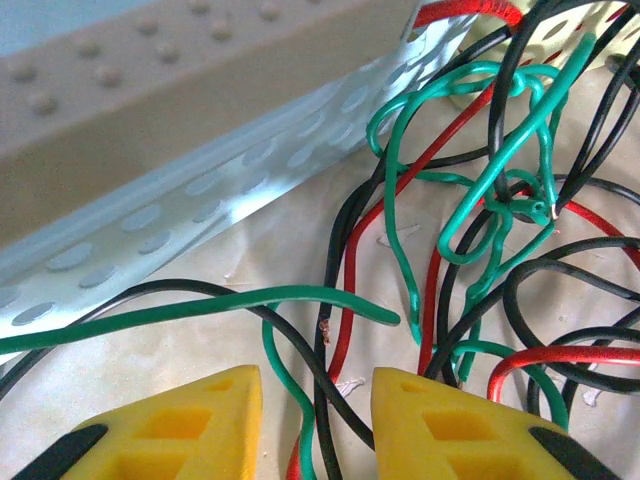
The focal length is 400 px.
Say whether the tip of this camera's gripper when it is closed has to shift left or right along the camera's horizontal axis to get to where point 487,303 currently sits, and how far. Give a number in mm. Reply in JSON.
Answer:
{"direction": "right", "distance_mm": 50}

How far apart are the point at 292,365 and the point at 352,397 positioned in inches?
0.75

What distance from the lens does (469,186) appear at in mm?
139

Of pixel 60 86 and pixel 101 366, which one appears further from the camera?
pixel 101 366

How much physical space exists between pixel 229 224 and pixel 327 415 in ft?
0.196

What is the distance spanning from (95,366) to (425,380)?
8.5 cm

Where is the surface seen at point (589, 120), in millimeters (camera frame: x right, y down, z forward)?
(116, -51, 163)

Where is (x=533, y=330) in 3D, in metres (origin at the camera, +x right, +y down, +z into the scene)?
(0.071, 0.028, 0.125)

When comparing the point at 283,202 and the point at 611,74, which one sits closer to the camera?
the point at 283,202

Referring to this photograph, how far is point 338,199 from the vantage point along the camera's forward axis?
133 millimetres

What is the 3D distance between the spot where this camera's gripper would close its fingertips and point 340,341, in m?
0.020

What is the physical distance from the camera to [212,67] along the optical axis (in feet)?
0.136

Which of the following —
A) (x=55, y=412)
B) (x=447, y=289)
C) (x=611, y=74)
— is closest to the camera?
(x=55, y=412)

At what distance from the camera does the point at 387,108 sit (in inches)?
4.41

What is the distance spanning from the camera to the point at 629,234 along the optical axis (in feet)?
0.473

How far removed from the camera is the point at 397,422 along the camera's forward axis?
0.069 m

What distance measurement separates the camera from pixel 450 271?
0.124 m

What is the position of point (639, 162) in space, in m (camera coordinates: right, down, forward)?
(0.133, -0.033, 0.158)

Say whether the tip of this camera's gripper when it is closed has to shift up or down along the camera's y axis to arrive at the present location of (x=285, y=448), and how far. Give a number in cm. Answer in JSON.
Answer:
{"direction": "down", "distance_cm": 2.0}

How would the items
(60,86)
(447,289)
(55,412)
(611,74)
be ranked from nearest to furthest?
(60,86) < (55,412) < (447,289) < (611,74)

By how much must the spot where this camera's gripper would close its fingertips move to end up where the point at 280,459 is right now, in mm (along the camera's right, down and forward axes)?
(-9, 22, 9)

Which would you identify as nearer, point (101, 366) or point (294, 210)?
point (101, 366)

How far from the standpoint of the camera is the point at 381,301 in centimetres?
12.2

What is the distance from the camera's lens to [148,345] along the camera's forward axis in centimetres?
10.8

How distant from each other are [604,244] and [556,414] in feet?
0.199

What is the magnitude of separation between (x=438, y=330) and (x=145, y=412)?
0.083 meters
